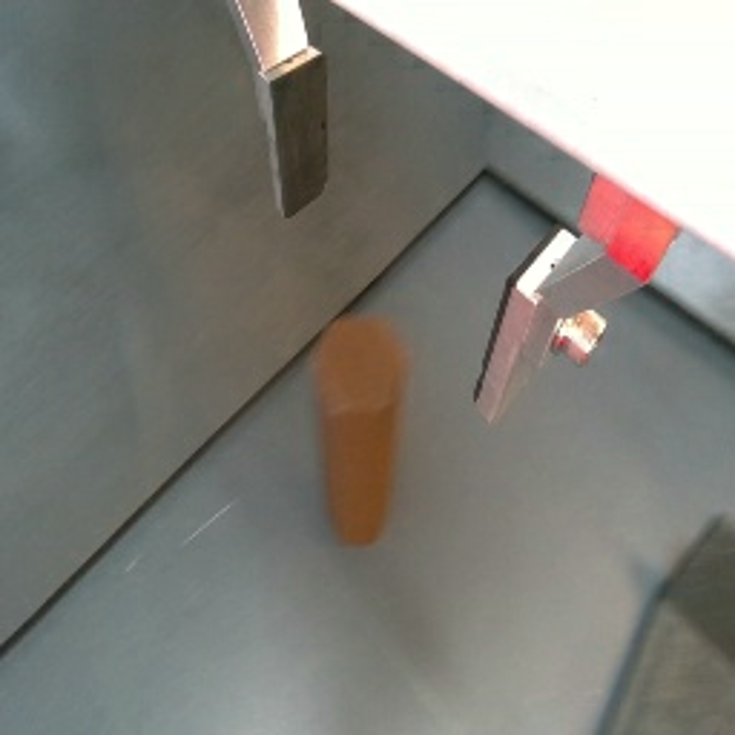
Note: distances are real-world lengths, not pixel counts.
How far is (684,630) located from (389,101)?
0.906 ft

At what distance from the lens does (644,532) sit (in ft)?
0.770

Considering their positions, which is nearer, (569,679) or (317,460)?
(569,679)

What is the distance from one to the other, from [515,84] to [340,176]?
21.8cm

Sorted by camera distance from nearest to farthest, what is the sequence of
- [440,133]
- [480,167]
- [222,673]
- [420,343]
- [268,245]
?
[222,673], [268,245], [420,343], [440,133], [480,167]

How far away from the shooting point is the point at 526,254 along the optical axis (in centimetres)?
32.4

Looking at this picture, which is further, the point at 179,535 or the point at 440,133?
the point at 440,133

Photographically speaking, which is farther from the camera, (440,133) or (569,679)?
(440,133)

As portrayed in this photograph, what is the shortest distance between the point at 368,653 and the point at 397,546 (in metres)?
0.041

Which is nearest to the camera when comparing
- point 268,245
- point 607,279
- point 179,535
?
point 607,279

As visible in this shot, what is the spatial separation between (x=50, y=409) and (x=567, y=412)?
27.3 centimetres

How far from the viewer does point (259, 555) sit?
226 mm

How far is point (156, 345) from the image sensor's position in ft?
0.747

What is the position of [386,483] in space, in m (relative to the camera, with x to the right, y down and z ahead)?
(0.012, 0.036, 0.193)

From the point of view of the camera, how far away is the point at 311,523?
234 millimetres

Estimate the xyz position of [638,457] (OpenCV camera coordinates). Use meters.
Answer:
(0.159, 0.037, 0.254)

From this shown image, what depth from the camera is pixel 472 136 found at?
0.345m

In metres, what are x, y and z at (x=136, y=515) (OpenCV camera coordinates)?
(-0.114, 0.056, 0.230)

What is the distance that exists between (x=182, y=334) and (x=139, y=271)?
0.031 meters

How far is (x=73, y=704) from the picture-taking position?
7.72 inches

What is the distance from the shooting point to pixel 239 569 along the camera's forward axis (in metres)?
0.223

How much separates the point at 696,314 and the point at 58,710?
0.392 m

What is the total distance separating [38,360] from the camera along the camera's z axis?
201 mm
